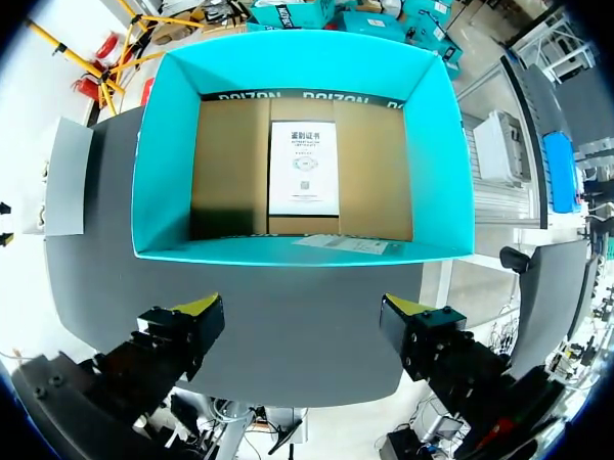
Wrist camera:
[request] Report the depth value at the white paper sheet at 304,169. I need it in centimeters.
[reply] The camera is 34.5 cm from the white paper sheet at 304,169.
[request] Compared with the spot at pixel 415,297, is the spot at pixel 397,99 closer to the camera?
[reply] Yes
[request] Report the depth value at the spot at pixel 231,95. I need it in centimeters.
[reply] Around 31.7 cm.
